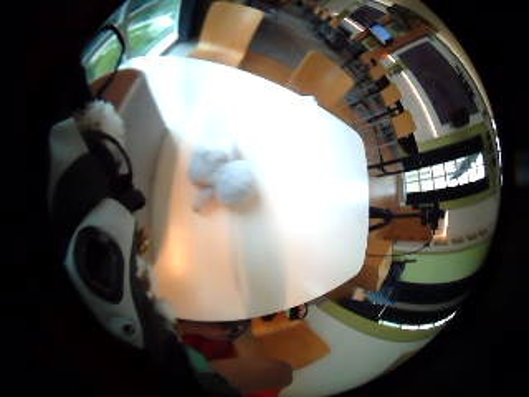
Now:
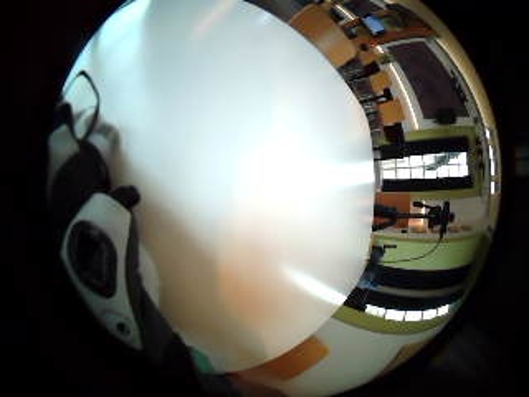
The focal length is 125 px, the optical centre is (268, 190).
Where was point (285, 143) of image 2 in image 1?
[282, 170]
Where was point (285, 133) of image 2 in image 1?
[282, 166]
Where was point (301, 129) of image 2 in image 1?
[290, 164]
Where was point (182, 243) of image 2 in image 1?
[247, 200]
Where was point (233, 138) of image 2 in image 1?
[263, 170]
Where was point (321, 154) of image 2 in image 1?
[302, 173]
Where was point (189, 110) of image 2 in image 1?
[250, 161]
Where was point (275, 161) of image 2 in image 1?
[278, 177]
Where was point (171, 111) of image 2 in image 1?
[245, 161]
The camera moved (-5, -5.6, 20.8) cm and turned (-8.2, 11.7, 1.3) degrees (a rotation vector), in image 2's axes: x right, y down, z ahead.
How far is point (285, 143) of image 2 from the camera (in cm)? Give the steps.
Same point in image 1: (282, 170)
Lens distortion: small
With the camera's turn undone = (282, 170) rotated by (8.2, -11.7, -1.3) degrees = (256, 151)
Disparity in x = 256 − 285 = -29 px
Pixels from centre = 256 − 268 = -12 px
Depth = (focal length × move right − pixels from centre × move ahead) / disparity = (125 × (-5) − (-12) × 20.8) / (-29) = (-625 − (-249.6)) / (-29) = -375.4 / (-29) = 12.9 cm
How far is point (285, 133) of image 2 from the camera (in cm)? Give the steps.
Same point in image 1: (282, 166)
Lens distortion: small
With the camera's turn undone = (282, 166) rotated by (8.2, -11.7, -1.3) degrees = (256, 147)
Disparity in x = 256 − 285 = -29 px
Pixels from centre = 256 − 268 = -12 px
Depth = (focal length × move right − pixels from centre × move ahead) / disparity = (125 × (-5) − (-12) × 20.8) / (-29) = (-625 − (-249.6)) / (-29) = -375.4 / (-29) = 12.9 cm
